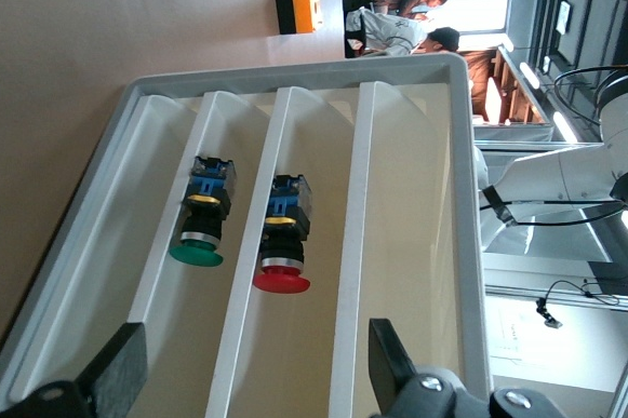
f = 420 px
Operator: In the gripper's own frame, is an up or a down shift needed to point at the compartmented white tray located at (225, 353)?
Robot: down
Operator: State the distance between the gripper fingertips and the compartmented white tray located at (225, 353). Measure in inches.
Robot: 3.3 inches
